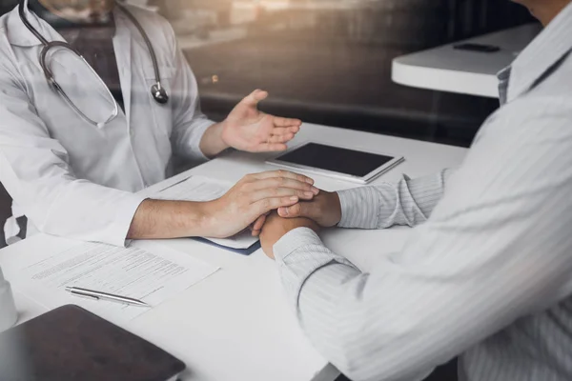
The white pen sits 122 cm from the camera.
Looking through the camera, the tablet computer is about 171 cm away.
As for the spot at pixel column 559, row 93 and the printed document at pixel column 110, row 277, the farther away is the printed document at pixel column 110, row 277.
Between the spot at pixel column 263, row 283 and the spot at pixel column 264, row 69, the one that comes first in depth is the spot at pixel column 263, row 283.
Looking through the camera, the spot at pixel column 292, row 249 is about 124 cm away.
